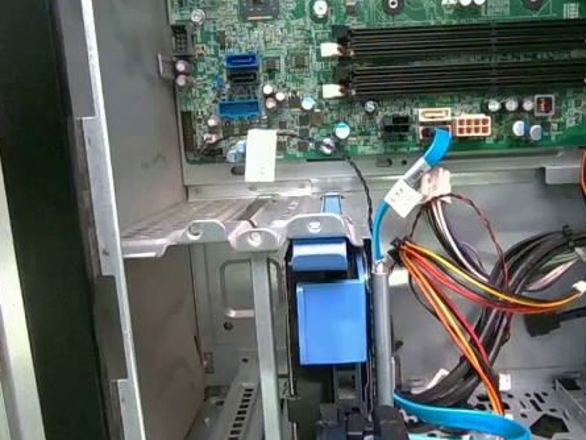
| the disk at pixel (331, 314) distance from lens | 6.3 in |
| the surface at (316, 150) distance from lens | 11.5 in |
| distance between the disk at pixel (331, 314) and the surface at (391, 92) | 6.3 in |
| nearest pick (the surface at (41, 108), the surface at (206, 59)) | the surface at (41, 108) |
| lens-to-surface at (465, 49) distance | 10.7 in |
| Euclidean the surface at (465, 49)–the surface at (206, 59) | 5.5 in |
